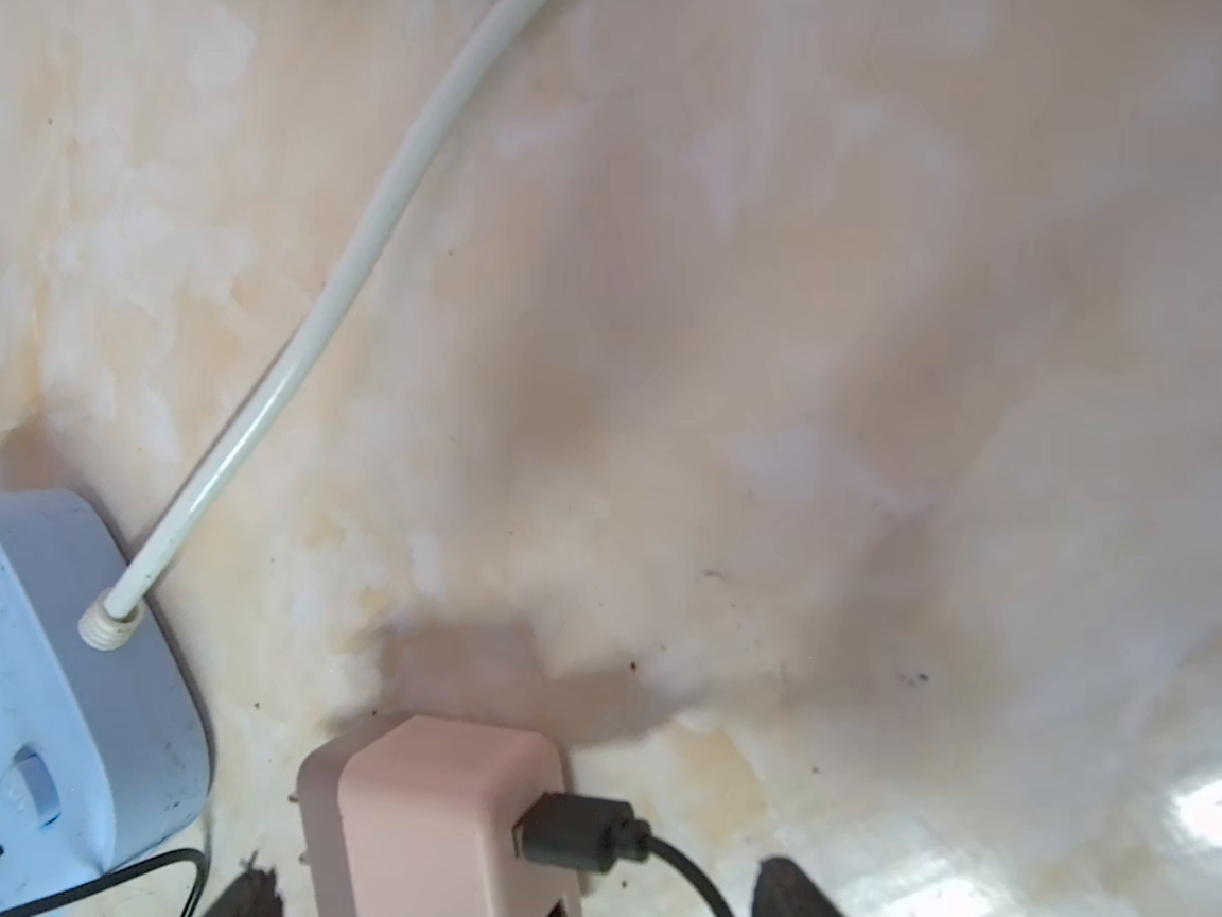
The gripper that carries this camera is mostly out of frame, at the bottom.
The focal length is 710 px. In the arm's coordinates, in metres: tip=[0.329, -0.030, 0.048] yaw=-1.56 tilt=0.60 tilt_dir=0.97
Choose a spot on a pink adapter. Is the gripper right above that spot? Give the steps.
Pink adapter: at (442, 858)
Going straight down, the gripper lands at: (590, 823)
Error right in the image ~ -0.024 m
Error up in the image ~ -0.010 m
Image right, in the arm's axes = (cos(yaw), sin(yaw)) = (cos(-1.56), sin(-1.56)) = (0.011, -1.000)
Image up, in the arm's axes = (-sin(yaw), cos(yaw)) = (1.000, 0.011)
Move = error right * image right + error up * image up = -0.024 * (0.011, -1.000) + (-0.010) * (1.000, 0.011) = (-0.010, 0.024) m
New position = tip + move = (0.329, -0.030) + (-0.010, 0.024) = (0.319, -0.006) m
Length of the move = sqrt((-0.010)**2 + 0.024**2) = 0.026 m
Lined up (within 0.02 m)? 0.026 >= 0.02, so no
